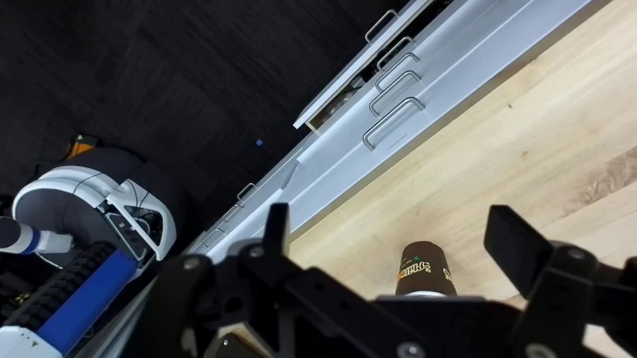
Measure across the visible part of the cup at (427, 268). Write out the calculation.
Actual size ≈ 6.4 cm
Edge pixels: (399, 268), (449, 268)
Size in the image = 449 - 399 = 50 px
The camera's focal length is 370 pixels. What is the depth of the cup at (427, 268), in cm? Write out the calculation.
Distance = focal length · actual size / size in the image = 370 · 6.4 / 50 = 47.4 cm
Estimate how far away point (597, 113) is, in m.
0.389
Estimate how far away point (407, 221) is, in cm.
50.9
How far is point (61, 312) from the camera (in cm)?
122.0
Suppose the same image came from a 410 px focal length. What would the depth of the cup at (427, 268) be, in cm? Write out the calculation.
Distance = focal length · actual size / size in the image = 410 · 6.4 / 50 = 52.5 cm
